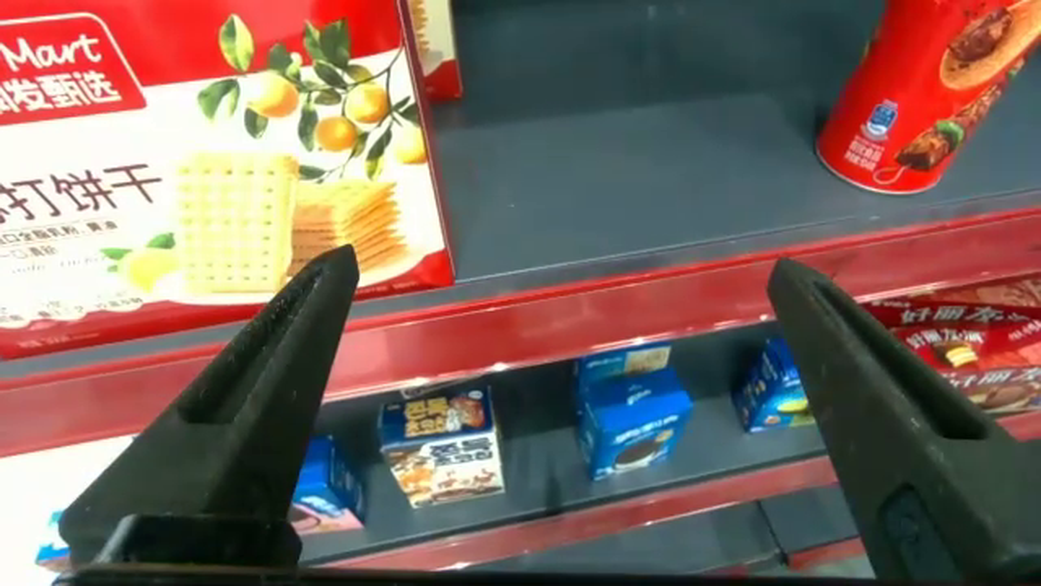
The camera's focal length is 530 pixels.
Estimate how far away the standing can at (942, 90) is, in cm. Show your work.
Actual size ≈ 6.2 cm
Endpoints: (868, 52), (987, 113)
Size in the image = √((987 − 868)² + (113 − 52)²) = 134 px
Distance = focal length × actual size ÷ size in the image = 530 × 6.2 ÷ 134 = 24.5 cm
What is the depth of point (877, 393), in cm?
8.8
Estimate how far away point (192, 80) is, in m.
0.16
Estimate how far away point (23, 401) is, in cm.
23.5
